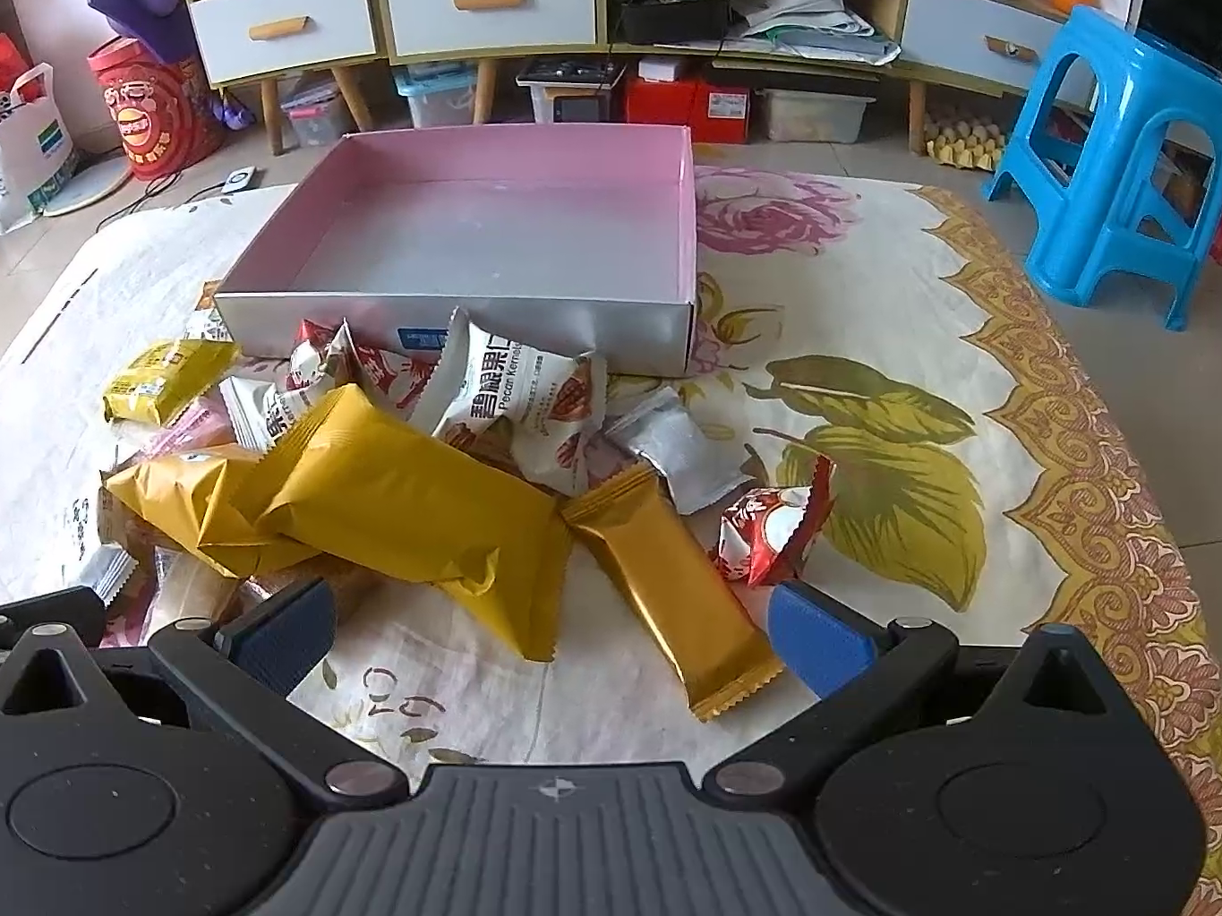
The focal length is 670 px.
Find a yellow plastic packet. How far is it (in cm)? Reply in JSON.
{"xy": [350, 484], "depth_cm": 21.3}
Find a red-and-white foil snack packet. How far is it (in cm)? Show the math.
Location: (549, 395)
Edges: (436, 370), (598, 430)
Size in pixels = sqrt((598 - 436)^2 + (430 - 370)^2) = 173 px
Real size: about 7.5 cm
Depth = focal length * real size / size in pixels = 670 * 7.5 / 173 = 29.0 cm
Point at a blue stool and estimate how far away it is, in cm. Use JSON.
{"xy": [1091, 213], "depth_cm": 75.4}
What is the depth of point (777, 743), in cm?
6.2
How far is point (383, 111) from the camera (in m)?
1.239
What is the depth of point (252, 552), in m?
0.215
